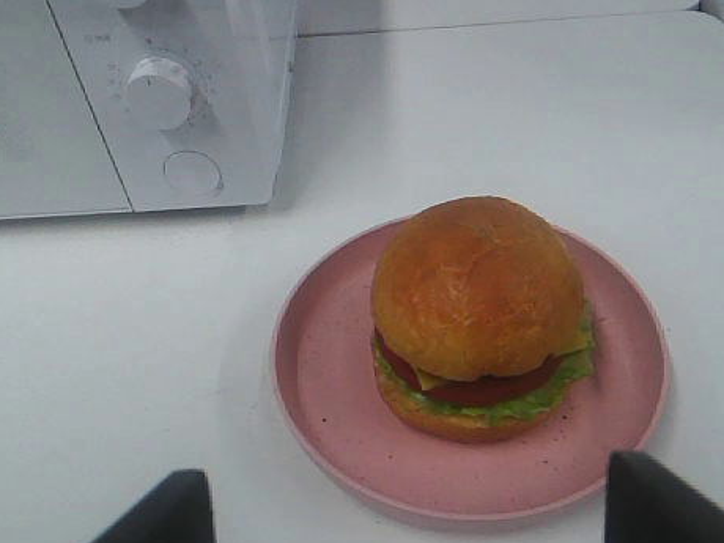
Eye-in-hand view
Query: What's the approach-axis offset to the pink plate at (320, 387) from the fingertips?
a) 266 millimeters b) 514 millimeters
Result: a
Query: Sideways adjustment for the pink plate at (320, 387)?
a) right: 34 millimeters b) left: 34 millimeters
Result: b
